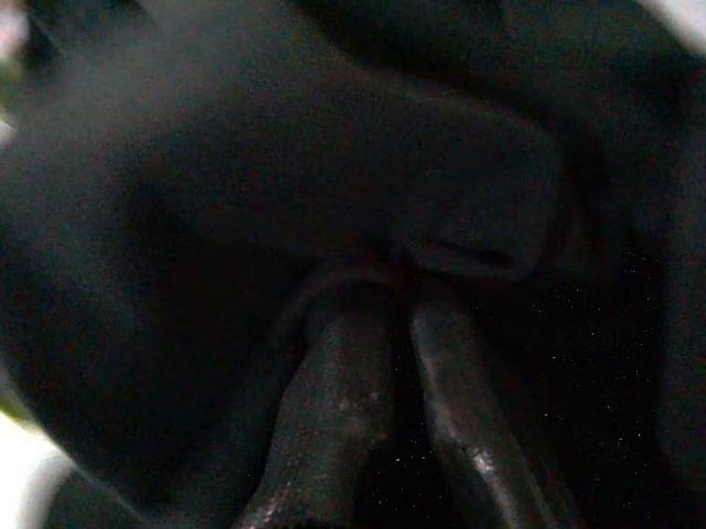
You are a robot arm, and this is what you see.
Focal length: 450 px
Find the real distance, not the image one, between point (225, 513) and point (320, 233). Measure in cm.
That's roughly 5.1cm.
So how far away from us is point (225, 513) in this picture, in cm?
Maybe 7.6cm.
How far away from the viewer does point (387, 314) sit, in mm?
I'd say 75mm.
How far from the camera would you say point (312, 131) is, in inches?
The depth is 2.9in.
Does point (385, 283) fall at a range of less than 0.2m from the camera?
yes
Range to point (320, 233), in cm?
8.0cm from the camera.
